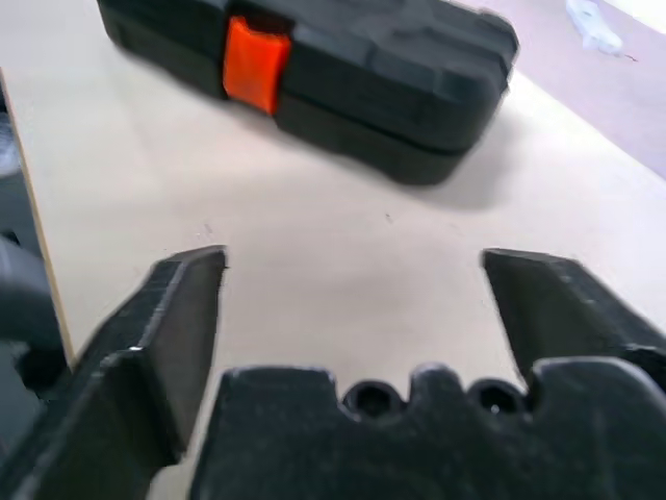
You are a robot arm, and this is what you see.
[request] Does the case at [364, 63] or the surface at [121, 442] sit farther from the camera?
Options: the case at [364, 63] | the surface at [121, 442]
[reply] the case at [364, 63]
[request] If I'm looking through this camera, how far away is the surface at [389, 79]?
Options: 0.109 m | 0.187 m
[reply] 0.187 m
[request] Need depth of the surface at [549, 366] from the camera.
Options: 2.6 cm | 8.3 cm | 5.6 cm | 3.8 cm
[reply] 5.6 cm
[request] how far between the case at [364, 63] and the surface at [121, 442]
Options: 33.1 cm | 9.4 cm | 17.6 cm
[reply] 17.6 cm
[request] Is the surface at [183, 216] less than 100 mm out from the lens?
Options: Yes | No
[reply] No
